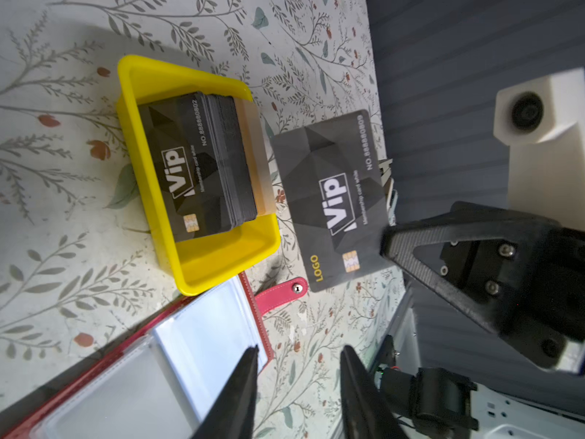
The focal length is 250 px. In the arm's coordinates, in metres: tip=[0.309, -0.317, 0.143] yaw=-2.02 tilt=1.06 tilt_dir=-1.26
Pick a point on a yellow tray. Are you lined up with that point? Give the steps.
Yellow tray: pixel (212, 273)
Spot straight below the gripper: (159, 320)
Offset right in the picture ≈ 0.018 m
Offset up in the picture ≈ 0.029 m
Picture right, in the arm's axes = (cos(yaw), sin(yaw)) = (cos(-2.02), sin(-2.02)) = (-0.434, -0.901)
Picture up, in the arm's axes = (-sin(yaw), cos(yaw)) = (0.901, -0.434)
Move = offset right × picture right + offset up × picture up = 0.018 × (-0.434, -0.901) + 0.029 × (0.901, -0.434) = (0.018, -0.029) m
New position = tip + move = (0.309, -0.317) + (0.018, -0.029) = (0.327, -0.346) m
Distance to move = √(0.018² + (-0.029)²) = 0.034 m
Lined up (within 0.02 m)? 0.034 ≥ 0.02, so no
